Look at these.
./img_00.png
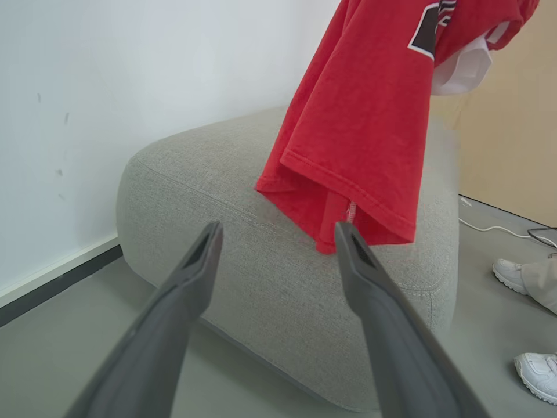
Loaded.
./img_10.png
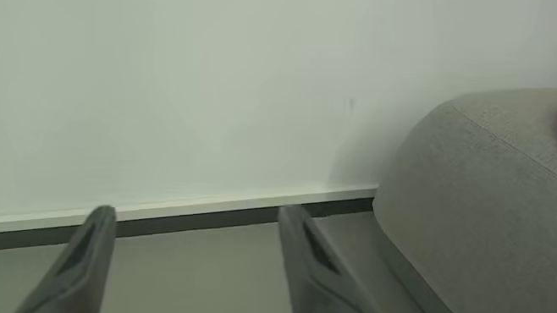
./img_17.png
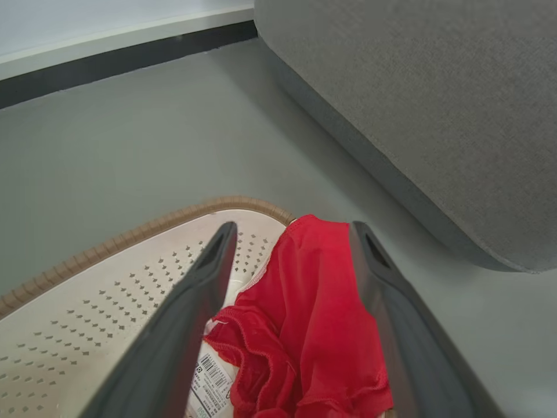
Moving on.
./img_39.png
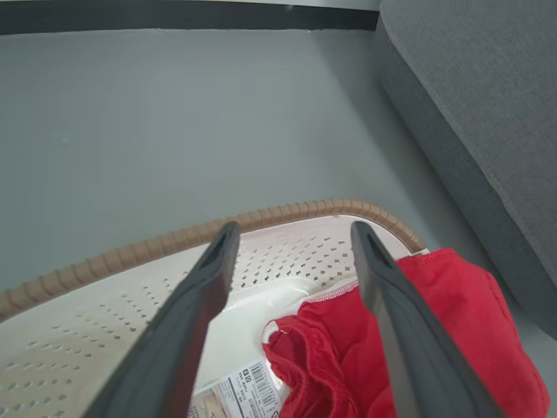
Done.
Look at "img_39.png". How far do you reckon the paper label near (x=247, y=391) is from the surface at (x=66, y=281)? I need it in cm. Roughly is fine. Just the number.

19

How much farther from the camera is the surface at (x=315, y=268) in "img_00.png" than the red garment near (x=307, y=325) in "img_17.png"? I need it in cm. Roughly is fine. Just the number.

9

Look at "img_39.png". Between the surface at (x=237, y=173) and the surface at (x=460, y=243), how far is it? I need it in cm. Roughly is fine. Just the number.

34

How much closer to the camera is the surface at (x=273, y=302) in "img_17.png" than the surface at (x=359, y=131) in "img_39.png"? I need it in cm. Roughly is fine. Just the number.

13

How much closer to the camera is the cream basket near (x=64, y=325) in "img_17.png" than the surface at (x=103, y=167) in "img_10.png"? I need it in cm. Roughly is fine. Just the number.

40

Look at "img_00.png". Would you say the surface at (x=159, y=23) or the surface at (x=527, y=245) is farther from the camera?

surface at (x=527, y=245)

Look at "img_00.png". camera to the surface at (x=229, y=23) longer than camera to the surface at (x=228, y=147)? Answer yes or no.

Yes

